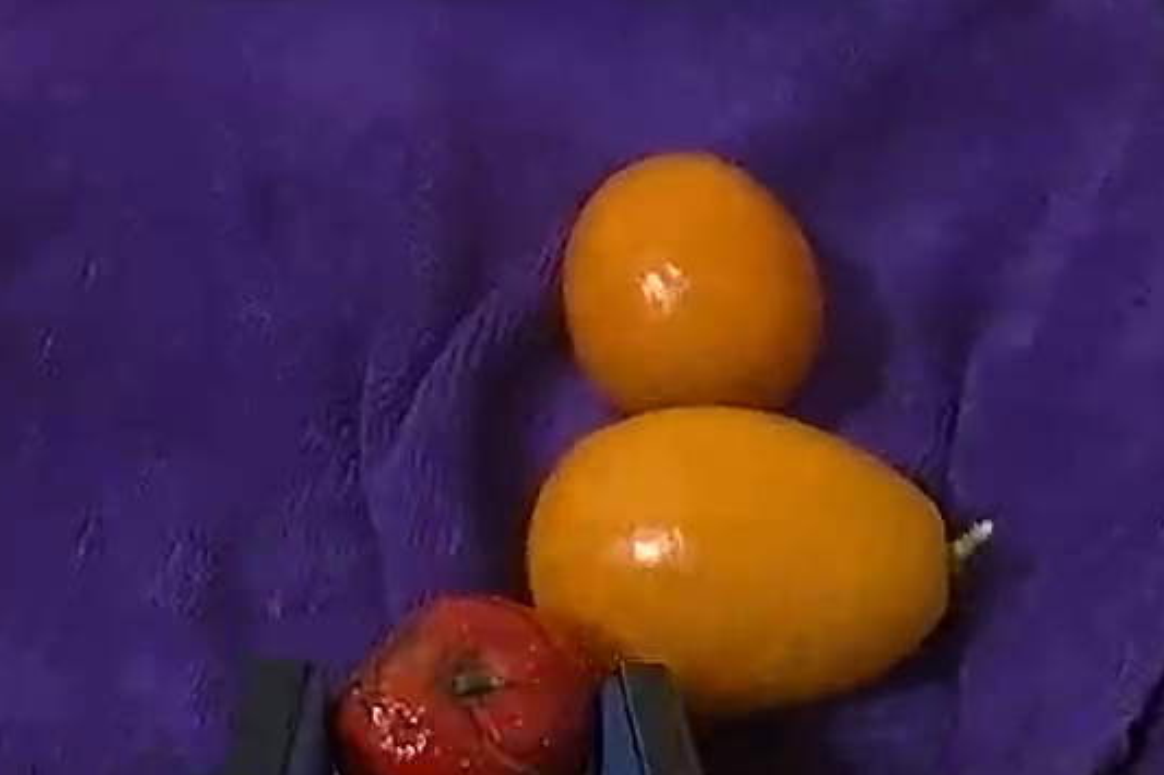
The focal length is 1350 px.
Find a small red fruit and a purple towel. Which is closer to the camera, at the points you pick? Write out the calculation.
Small red fruit: pixel (461, 717), depth ≈ 11.2 cm
Purple towel: pixel (108, 103), depth ≈ 23.0 cm
Compare the depths: 11.2 < 23.0
Answer: small red fruit
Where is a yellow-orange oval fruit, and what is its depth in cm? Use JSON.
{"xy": [730, 553], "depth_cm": 12.3}
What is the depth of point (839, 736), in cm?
13.2
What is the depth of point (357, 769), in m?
0.11
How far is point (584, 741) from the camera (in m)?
0.11
